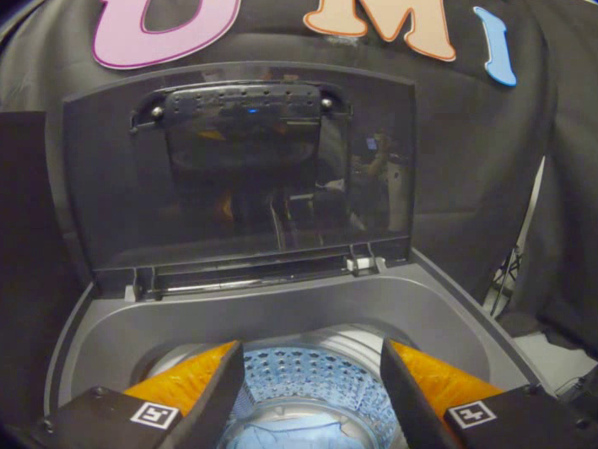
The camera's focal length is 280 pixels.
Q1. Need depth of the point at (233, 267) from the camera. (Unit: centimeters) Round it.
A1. about 27 centimeters

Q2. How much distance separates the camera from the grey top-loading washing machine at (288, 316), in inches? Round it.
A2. about 10 inches

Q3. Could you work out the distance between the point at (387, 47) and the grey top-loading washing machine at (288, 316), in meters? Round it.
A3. about 0.51 meters

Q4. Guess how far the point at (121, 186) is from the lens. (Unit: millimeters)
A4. about 212 millimeters

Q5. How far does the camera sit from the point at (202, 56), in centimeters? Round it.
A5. about 33 centimeters

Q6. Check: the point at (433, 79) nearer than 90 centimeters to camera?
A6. yes

